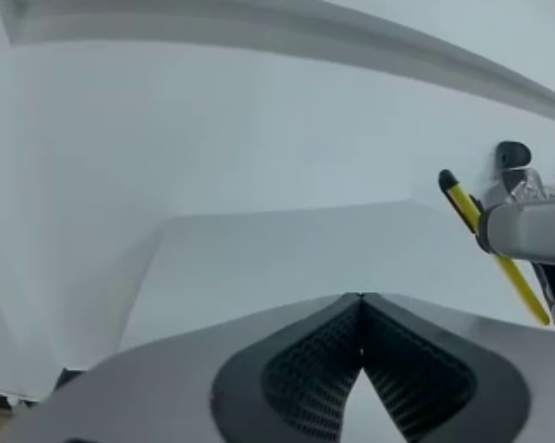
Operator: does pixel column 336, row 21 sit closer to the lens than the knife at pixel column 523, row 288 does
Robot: no
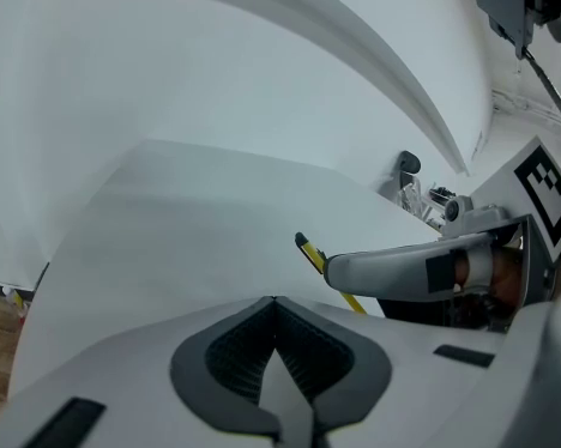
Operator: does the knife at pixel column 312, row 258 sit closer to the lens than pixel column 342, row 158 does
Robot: yes
